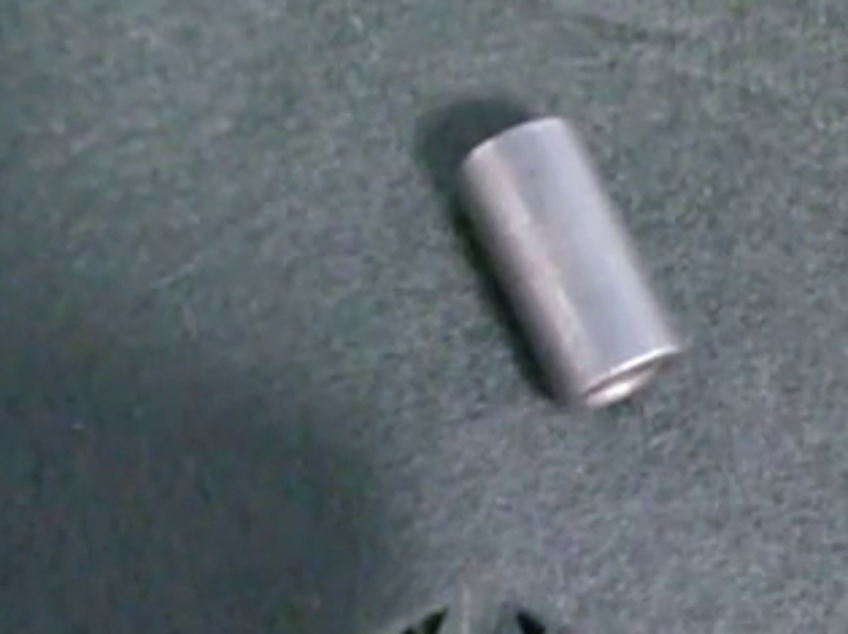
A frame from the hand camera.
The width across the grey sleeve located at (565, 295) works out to 16 millimeters.
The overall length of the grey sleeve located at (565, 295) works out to 34 millimeters.
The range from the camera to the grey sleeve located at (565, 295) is 143 millimeters.
